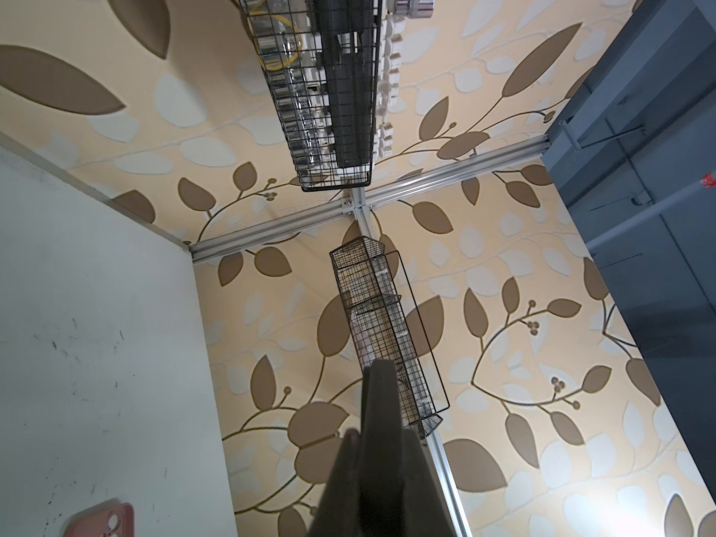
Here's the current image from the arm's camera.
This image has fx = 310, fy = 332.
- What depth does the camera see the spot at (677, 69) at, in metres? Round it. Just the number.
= 2.09
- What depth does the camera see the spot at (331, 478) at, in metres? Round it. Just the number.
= 0.07
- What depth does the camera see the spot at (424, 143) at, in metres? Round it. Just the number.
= 0.69
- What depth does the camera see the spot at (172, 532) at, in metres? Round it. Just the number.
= 0.45
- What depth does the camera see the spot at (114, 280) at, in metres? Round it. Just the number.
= 0.49
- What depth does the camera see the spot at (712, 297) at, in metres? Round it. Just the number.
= 2.22
